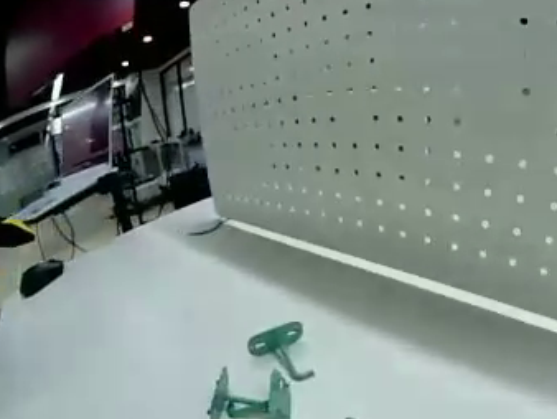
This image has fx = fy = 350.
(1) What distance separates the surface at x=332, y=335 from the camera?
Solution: 0.255 m
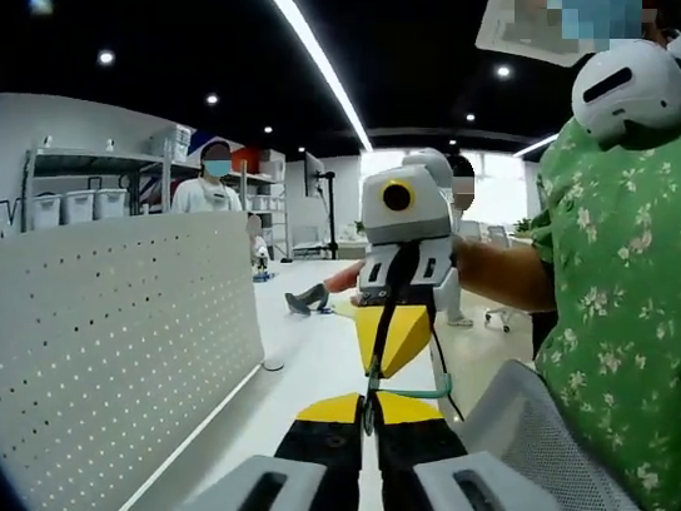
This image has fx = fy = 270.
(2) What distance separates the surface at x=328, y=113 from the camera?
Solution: 4.030 m
